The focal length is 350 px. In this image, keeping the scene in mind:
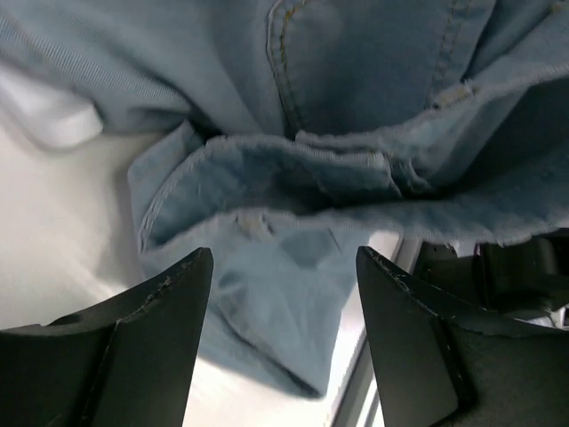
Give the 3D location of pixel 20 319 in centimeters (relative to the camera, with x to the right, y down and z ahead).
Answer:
(-12.5, 5.1, 16.4)

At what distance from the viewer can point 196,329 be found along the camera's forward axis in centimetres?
12.4

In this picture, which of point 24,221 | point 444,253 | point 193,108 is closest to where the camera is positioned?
point 24,221

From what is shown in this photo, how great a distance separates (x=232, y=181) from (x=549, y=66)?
152 mm

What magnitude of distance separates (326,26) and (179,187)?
11.4cm

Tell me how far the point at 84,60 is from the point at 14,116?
4.8 cm

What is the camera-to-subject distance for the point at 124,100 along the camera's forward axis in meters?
0.19

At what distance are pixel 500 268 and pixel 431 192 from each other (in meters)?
0.23

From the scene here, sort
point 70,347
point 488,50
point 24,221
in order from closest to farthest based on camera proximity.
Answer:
point 70,347 < point 488,50 < point 24,221

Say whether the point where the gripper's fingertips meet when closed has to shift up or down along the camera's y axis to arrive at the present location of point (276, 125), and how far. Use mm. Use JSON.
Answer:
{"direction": "up", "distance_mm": 70}

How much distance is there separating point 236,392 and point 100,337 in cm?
19.1

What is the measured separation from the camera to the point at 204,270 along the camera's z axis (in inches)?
5.43

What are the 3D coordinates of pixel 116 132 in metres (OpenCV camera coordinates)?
(-0.105, -0.050, 0.217)

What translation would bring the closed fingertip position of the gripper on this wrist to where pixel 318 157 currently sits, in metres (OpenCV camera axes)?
(0.018, -0.044, 0.016)

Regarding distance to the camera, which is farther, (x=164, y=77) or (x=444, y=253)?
(x=444, y=253)

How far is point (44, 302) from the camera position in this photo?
0.565 ft

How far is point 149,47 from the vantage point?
187 millimetres

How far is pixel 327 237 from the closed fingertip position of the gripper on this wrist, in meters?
0.13

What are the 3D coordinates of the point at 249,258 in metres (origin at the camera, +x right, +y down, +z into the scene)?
(-0.023, 0.030, 0.231)

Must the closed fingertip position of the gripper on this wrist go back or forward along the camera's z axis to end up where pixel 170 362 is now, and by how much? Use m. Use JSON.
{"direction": "back", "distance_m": 0.052}

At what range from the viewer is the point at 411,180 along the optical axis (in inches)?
6.76

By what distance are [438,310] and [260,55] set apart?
6.25 inches

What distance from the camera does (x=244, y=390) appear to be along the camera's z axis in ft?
0.76

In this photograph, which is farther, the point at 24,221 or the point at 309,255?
the point at 309,255

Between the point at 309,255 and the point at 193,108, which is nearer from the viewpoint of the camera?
the point at 193,108

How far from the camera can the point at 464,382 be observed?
0.199 feet

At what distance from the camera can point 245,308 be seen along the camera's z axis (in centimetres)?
22.4
